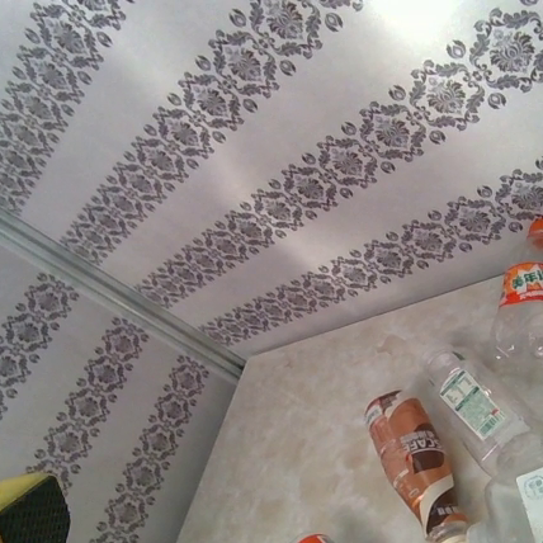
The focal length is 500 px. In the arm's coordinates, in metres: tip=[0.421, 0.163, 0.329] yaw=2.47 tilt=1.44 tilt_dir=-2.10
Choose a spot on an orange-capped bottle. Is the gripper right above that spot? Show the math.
Orange-capped bottle: pixel (532, 298)
Spot straight below the gripper: right of the picture
Gap right in the picture ≈ 0.013 m (measured parallel to the ground, though from here the point appears left of the landing spot)
Gap up in the picture ≈ 0.292 m
Picture right, in the arm's axes = (cos(yaw), sin(yaw)) = (cos(2.47), sin(2.47)) = (-0.783, 0.622)
Picture up, in the arm's axes = (-sin(yaw), cos(yaw)) = (-0.622, -0.783)
Move = gap right × picture right + gap up × picture up = 0.013 × (-0.783, 0.622) + 0.292 × (-0.622, -0.783) = (-0.192, -0.221) m
New position = tip + move = (0.421, 0.163) + (-0.192, -0.221) = (0.229, -0.058) m
Length of the move = √((-0.192)² + (-0.221)²) = 0.293 m
Lined up (within 0.02 m)? 0.293 ≥ 0.02, so no
